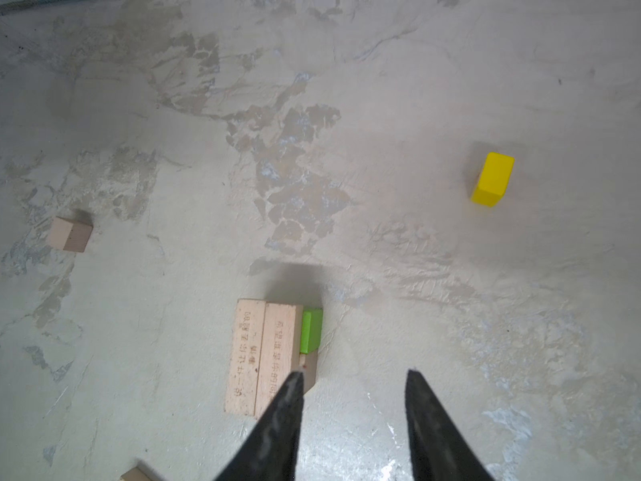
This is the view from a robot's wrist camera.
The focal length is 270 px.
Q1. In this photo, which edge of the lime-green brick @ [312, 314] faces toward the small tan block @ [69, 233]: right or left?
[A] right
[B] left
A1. B

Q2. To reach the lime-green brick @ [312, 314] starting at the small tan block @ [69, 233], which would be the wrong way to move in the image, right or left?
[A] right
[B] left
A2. B

